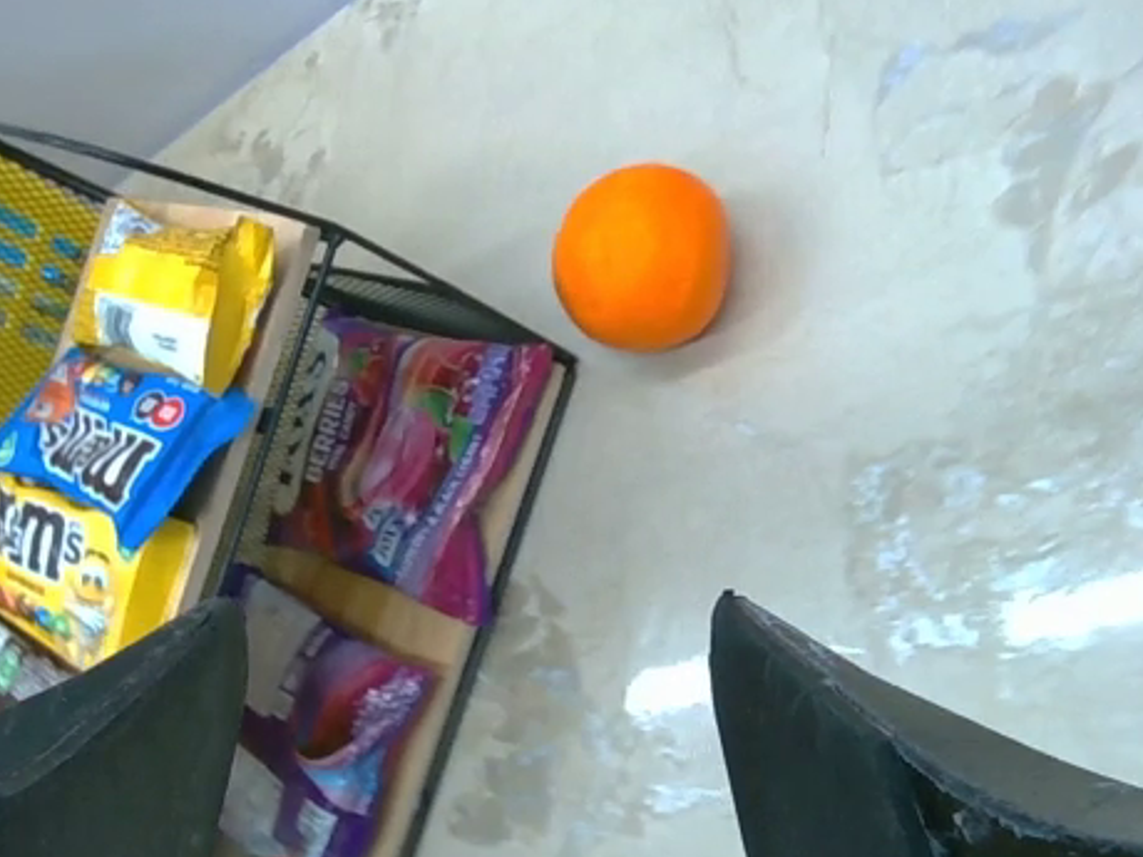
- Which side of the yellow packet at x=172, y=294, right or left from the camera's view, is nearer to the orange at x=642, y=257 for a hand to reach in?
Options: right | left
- right
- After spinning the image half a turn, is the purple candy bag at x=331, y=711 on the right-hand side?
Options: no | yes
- yes
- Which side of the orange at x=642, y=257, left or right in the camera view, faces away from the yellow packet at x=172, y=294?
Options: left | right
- right
